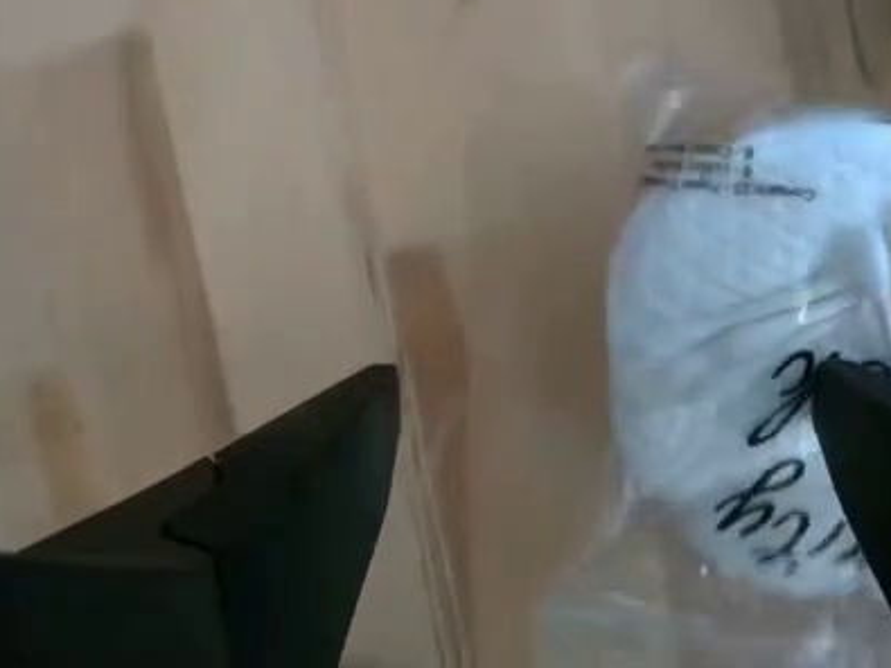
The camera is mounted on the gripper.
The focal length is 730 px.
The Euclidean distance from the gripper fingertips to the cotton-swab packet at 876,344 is 37 millimeters.
